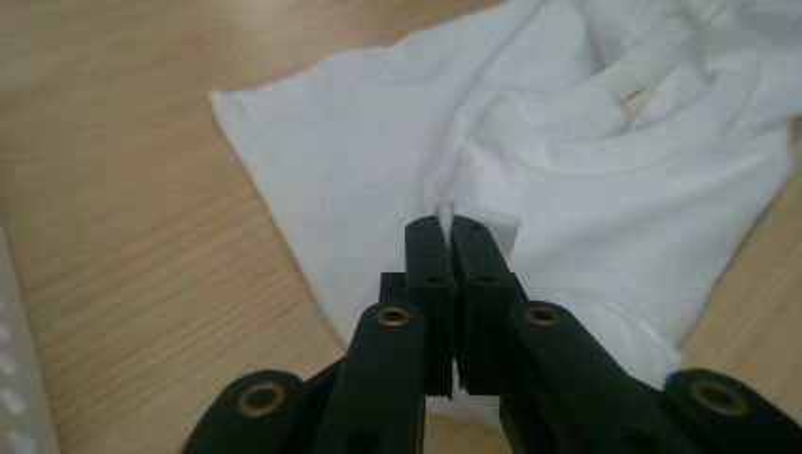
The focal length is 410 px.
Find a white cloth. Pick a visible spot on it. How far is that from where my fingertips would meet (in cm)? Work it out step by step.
Where the fingertips would meet: at (436, 254), depth ≈ 11.4 cm
White cloth: at (583, 116), depth ≈ 22.4 cm
Ahead = object depth - fingertip depth = 22.4 - 11.4 = 11.0 cm
Right of the fingertips ≈ 9.0 cm
Down from the fingertips ≈ -6.8 cm
Straight-line distance = √(ahead² + right² + down²) = √(11.0² + 9.0² + (-6.8)²) = 15.8 cm
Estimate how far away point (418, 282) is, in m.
0.080
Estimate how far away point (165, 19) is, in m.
0.311
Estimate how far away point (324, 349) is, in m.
0.165
